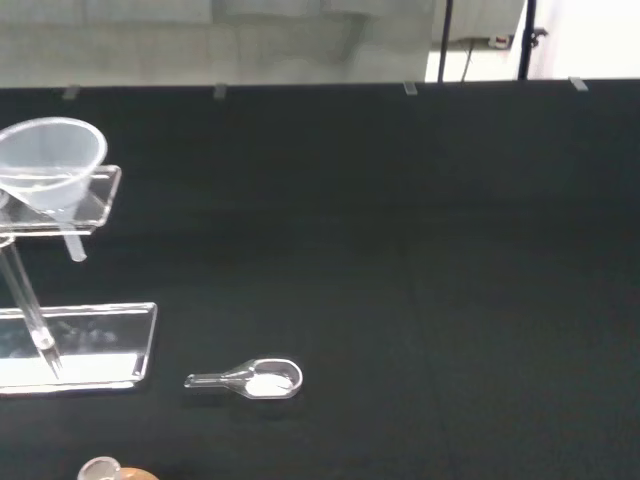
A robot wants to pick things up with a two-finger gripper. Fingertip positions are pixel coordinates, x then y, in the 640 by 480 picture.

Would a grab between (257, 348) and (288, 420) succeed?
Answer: Yes

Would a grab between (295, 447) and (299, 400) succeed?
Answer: No

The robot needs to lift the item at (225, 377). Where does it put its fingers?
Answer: [[261, 396], [269, 357]]

